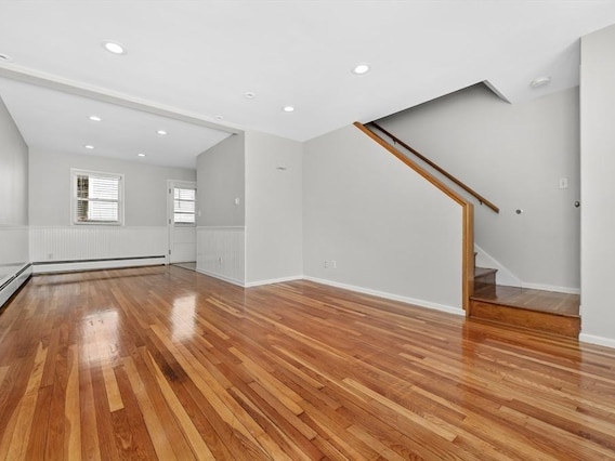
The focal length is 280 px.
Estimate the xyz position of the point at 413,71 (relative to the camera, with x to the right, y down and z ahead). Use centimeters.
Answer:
(107, -163, 293)

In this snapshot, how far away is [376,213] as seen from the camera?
157 inches

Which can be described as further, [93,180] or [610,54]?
[93,180]

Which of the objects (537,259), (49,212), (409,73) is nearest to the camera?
(409,73)

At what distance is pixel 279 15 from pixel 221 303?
9.81ft

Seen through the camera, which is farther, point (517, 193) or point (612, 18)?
point (517, 193)

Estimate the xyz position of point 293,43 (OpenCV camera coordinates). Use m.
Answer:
(-0.12, -1.61, 2.40)

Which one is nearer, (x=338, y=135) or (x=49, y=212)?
(x=338, y=135)

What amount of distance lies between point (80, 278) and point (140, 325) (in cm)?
364

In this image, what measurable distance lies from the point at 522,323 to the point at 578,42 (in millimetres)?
2540

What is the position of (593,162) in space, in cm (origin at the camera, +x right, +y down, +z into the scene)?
(237, -56, 245)

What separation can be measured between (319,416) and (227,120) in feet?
12.9

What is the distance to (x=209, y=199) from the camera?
555 cm

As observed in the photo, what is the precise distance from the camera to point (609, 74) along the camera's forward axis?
2.39m

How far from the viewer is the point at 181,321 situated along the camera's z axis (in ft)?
8.98

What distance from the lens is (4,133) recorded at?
137 inches

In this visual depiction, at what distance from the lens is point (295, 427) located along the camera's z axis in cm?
131

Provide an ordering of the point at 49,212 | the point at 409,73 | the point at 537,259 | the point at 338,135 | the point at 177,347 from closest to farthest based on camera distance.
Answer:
the point at 177,347
the point at 409,73
the point at 537,259
the point at 338,135
the point at 49,212

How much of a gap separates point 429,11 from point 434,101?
257 cm

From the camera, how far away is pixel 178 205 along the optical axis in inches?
289

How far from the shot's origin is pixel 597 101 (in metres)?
2.44

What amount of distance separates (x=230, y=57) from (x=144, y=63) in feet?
2.78

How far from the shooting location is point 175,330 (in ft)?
8.20
